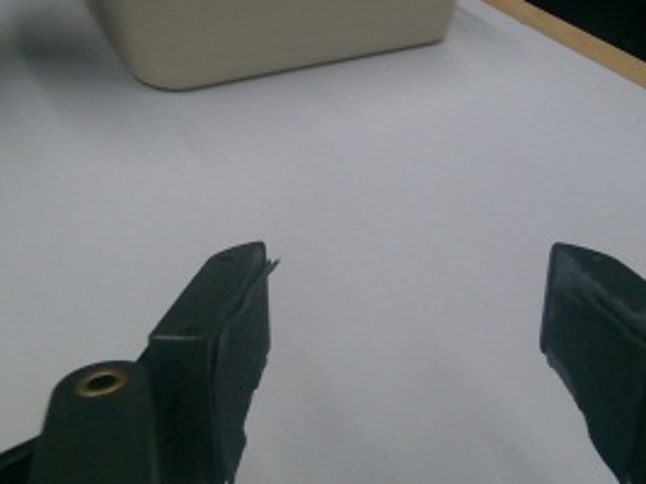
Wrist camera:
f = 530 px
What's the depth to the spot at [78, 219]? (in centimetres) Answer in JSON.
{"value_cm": 24.6}
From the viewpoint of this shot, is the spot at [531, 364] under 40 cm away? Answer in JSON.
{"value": true}
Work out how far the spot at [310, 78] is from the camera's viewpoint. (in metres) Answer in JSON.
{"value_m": 0.355}
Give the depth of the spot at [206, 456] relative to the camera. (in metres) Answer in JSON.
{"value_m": 0.072}
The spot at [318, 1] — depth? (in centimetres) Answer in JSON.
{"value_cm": 32.9}
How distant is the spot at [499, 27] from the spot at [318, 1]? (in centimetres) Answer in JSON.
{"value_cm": 20.2}
